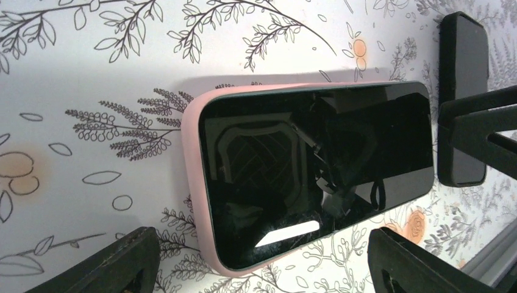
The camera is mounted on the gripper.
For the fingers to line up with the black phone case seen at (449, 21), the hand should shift 0.158 metres right.
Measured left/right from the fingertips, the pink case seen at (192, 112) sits 0.026 metres left.
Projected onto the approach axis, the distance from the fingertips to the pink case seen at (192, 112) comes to 0.019 metres.
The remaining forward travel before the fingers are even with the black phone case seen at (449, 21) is 0.177 metres.
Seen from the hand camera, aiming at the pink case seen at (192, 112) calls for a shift up.
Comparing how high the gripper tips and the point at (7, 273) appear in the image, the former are higher.
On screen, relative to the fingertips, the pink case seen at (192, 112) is higher.
